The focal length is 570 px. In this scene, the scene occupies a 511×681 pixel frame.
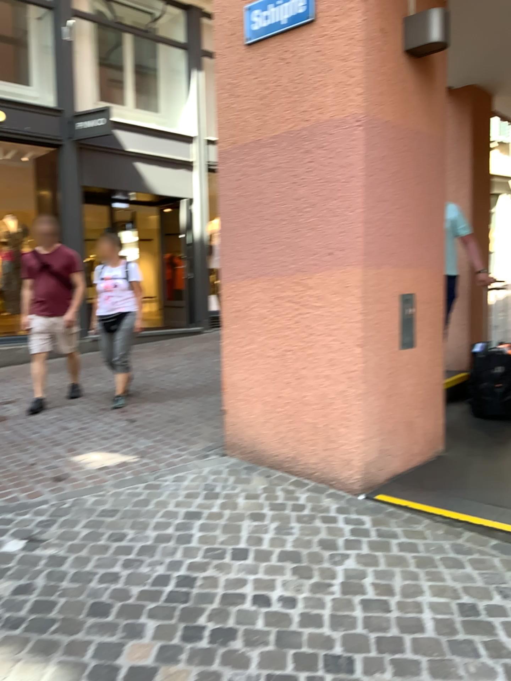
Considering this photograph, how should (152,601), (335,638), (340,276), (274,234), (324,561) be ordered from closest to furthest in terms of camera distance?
(335,638) → (152,601) → (324,561) → (340,276) → (274,234)

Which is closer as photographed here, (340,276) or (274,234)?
(340,276)

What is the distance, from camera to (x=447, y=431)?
390cm

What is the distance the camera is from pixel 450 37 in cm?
347

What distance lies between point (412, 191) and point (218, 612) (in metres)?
2.36

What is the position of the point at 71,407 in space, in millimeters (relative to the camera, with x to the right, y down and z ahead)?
(-1602, 594, 4957)

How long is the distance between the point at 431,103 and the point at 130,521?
279cm

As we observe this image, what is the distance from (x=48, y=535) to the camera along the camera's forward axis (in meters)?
2.59

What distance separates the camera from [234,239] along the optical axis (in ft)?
10.8

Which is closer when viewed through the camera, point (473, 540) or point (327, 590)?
point (327, 590)

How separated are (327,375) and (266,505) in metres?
0.73

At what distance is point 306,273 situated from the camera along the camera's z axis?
9.90ft

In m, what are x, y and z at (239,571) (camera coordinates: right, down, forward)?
(-0.07, 0.93, 2.27)

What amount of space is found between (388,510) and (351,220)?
56.1 inches

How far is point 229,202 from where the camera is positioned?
10.8 feet

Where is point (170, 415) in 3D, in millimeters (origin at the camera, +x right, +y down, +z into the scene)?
(-681, 604, 4512)

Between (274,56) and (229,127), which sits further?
(229,127)

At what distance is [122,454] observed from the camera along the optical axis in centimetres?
363

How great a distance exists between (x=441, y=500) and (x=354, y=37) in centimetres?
230

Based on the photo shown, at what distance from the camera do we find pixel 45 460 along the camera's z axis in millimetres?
3609

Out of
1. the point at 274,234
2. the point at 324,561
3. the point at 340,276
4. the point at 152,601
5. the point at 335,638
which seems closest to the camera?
the point at 335,638

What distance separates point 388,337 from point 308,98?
4.30ft

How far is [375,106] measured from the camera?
9.40 ft
